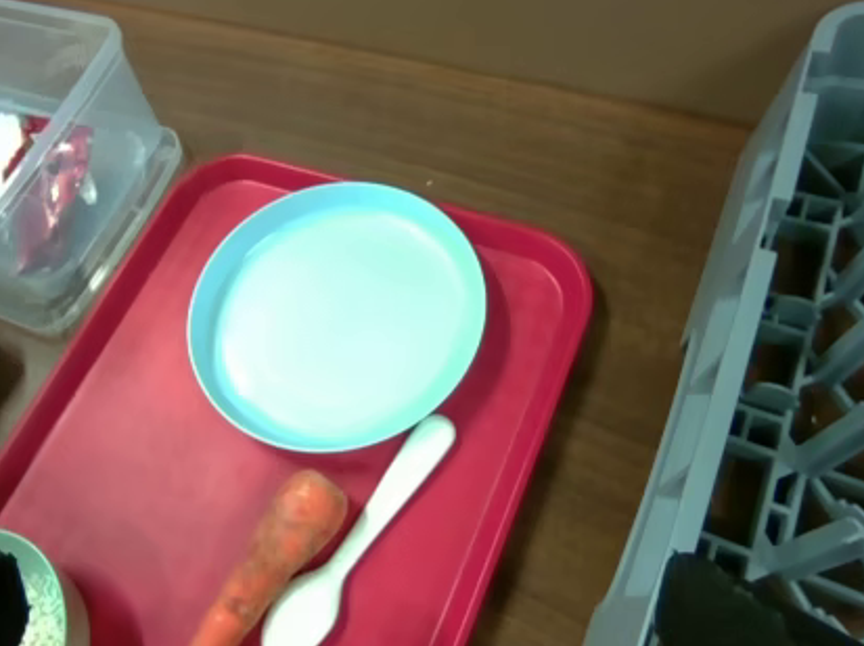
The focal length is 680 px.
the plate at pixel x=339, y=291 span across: 184 mm.
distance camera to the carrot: 341 mm.
